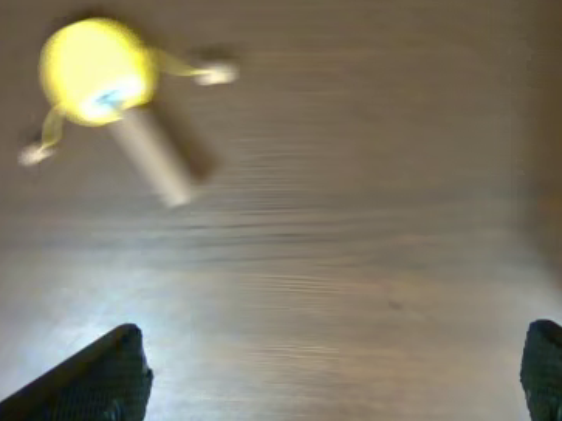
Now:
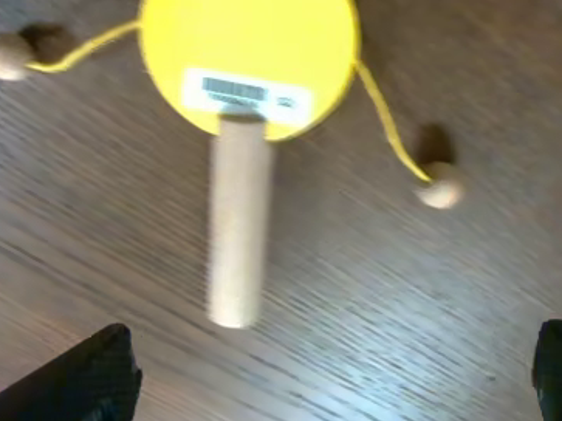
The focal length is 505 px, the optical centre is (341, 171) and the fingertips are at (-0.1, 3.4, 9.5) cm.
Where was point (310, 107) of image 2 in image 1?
[139, 81]
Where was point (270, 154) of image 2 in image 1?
[145, 113]
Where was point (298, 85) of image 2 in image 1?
[128, 76]
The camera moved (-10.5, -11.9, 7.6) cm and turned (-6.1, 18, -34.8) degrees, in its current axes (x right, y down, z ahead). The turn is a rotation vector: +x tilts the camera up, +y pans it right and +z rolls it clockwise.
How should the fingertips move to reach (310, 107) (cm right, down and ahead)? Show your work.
Match in image 1: (139, 81)
Lens distortion: small
Corrected for the turn = (139, 81) rotated by (6.1, -18, 34.8) degrees = (53, -171)
Disparity in y = -171 - 107 = -278 px
Pixels from centre = -171 - 171 = -342 px
Depth = (focal length · move down - pixels from centre · move ahead) / disparity = (505 · (-11.9) - (-342) · 7.6) / (-278) = (-6009.5 - (-2599.2)) / (-278) = -3410.3 / (-278) = 12.3 cm
Right of the camera = (x - centre x) · depth / focal length = (310 - 341) · 12.3 / 505 = -0.8 cm
Down from the camera = (y - centre y) · depth / focal length = (107 - 171) · 12.3 / 505 = -1.6 cm
From the fingertips = (right, down, depth) - fingertips = (-0.8, -1.6, 12.3) - (-0.1, 3.4, 9.5) = (-0.7, -5.0, 2.8) cm
Would closing now pinch that exact spot? no
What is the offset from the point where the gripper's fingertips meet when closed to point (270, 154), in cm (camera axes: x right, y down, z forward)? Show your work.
Match in image 1: (145, 113)
Lens distortion: small
Corrected for the turn = (145, 113) rotated by (6.1, -18, 34.8) degrees = (38, -133)
Disparity in y = -133 - 154 = -287 px
Pixels from centre = -133 - 171 = -304 px
Depth = (focal length · move down - pixels from centre · move ahead) / disparity = (505 · (-11.9) - (-304) · 7.6) / (-287) = (-6009.5 - (-2310.4)) / (-287) = -3699.1 / (-287) = 12.9 cm
Right of the camera = (x - centre x) · depth / focal length = (270 - 341) · 12.9 / 505 = -1.8 cm
Down from the camera = (y - centre y) · depth / focal length = (154 - 171) · 12.9 / 505 = -0.4 cm
From the fingertips = (right, down, depth) - fingertips = (-1.8, -0.4, 12.9) - (-0.1, 3.4, 9.5) = (-1.7, -3.8, 3.4) cm
Would closing now pinch that exact spot? no
